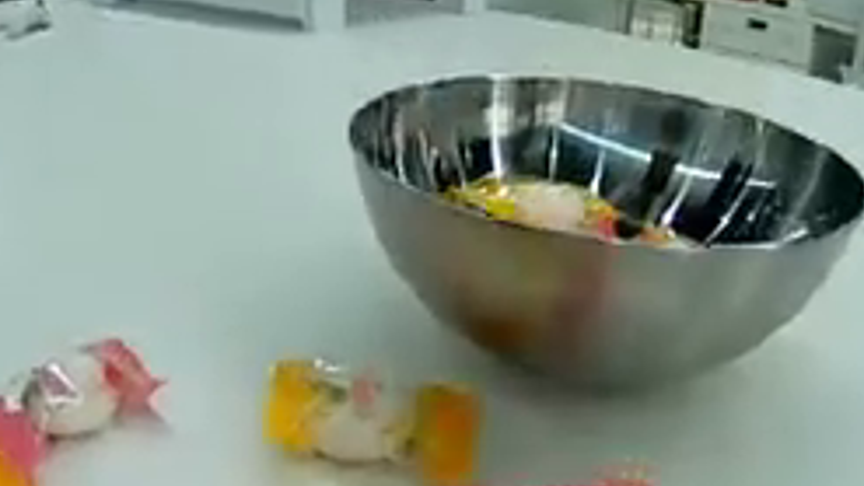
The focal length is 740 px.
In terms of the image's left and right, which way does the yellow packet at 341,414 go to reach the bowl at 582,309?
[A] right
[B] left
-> [A] right
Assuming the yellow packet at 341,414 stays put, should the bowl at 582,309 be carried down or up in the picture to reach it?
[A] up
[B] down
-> [B] down
